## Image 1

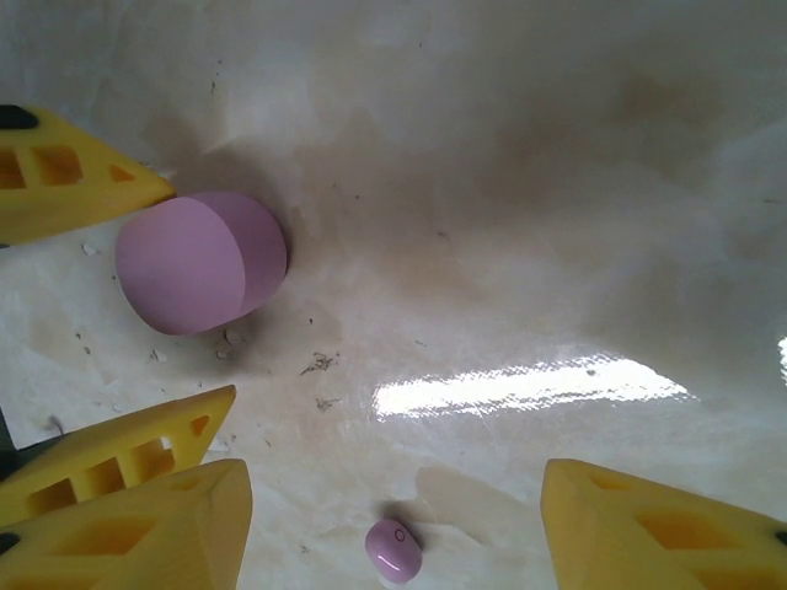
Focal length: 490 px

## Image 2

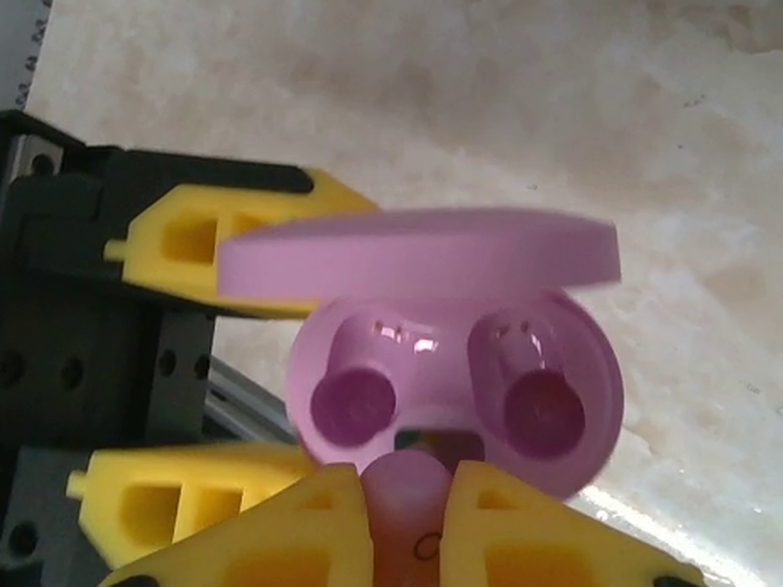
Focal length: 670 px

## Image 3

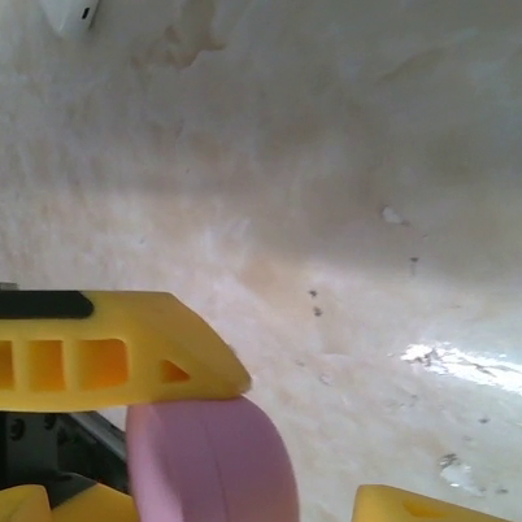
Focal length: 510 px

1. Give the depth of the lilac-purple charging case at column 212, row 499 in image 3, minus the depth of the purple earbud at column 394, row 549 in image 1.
-0.072 m
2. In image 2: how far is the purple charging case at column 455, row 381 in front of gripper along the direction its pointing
about 0.022 m
